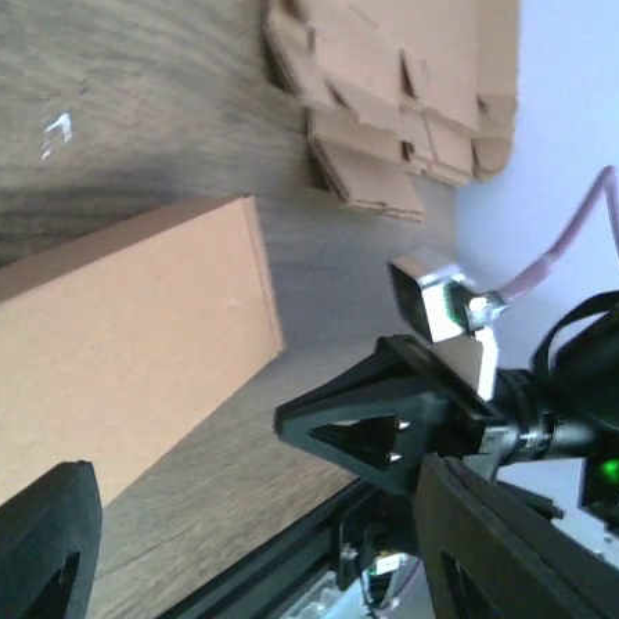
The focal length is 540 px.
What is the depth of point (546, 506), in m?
0.456
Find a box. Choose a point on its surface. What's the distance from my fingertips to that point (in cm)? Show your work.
Where the fingertips would meet: at (258, 489), depth ≈ 9.5 cm
Box: at (90, 349), depth ≈ 20.0 cm
Forward = object depth - fingertip depth = 20.0 - 9.5 = 10.5 cm
Right of the fingertips ≈ -6.1 cm
Down from the fingertips ≈ -1.3 cm
Straight-line distance = √(forward² + right² + down²) = √(10.5² + (-6.1)² + (-1.3)²) = 12.2 cm
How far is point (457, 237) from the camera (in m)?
0.797
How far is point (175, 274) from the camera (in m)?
0.235
